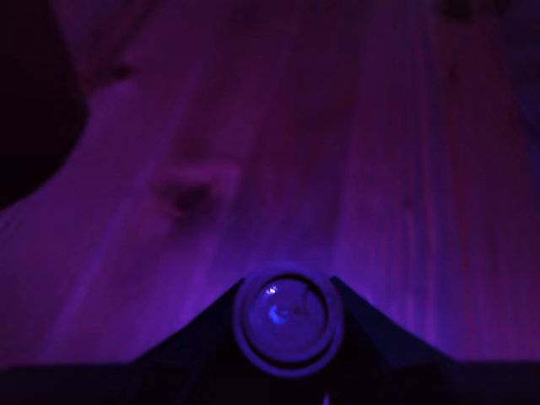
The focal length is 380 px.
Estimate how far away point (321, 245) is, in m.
0.154
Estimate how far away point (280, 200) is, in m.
0.167
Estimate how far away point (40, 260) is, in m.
0.148
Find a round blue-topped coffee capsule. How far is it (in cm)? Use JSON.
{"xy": [288, 315], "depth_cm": 9.5}
